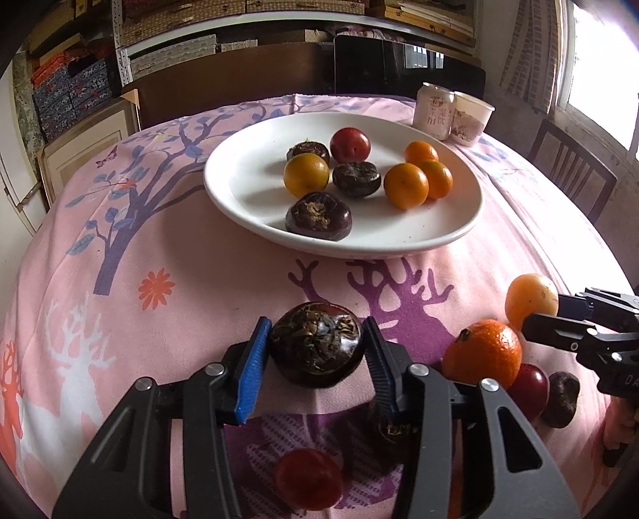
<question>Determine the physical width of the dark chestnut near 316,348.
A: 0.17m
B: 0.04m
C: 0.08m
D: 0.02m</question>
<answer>B: 0.04m</answer>
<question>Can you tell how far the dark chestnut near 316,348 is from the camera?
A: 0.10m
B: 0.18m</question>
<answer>A: 0.10m</answer>
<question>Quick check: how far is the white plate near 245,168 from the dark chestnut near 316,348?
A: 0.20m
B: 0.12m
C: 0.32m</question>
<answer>A: 0.20m</answer>
